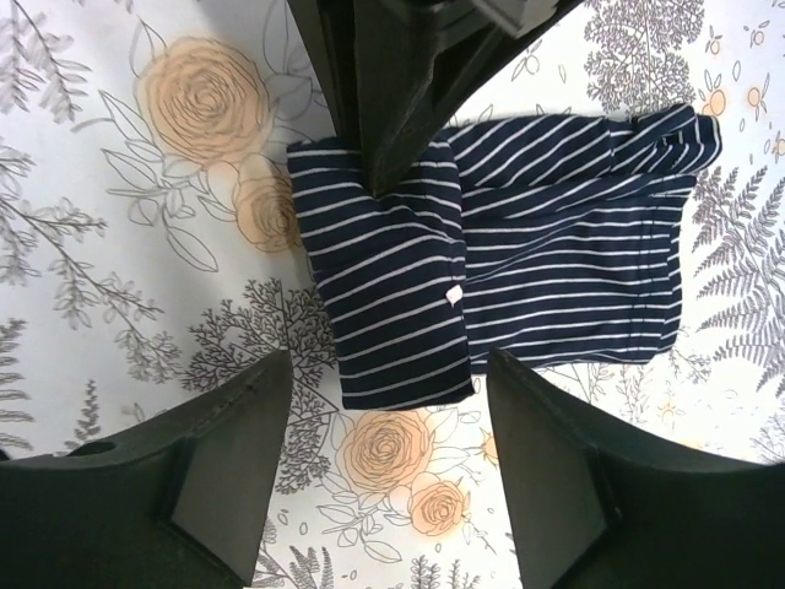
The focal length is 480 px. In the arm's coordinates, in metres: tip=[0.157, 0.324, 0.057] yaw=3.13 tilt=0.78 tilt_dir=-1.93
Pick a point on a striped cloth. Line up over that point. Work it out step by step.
Striped cloth: pixel (548, 215)
Spot straight below the gripper: (383, 358)
Offset right in the picture ~ 0.070 m
Offset up in the picture ~ 0.047 m
Picture right, in the arm's axes = (cos(yaw), sin(yaw)) = (cos(3.13), sin(3.13)) = (-1.000, 0.012)
Picture up, in the arm's axes = (-sin(yaw), cos(yaw)) = (-0.012, -1.000)
Move = offset right * picture right + offset up * picture up = 0.070 * (-1.000, 0.012) + 0.047 * (-0.012, -1.000) = (-0.071, -0.046) m
New position = tip + move = (0.157, 0.324) + (-0.071, -0.046) = (0.086, 0.278) m
Distance to move = sqrt((-0.071)**2 + (-0.046)**2) = 0.085 m
Lined up already (within 0.02 m)? 0.085 >= 0.02, so no
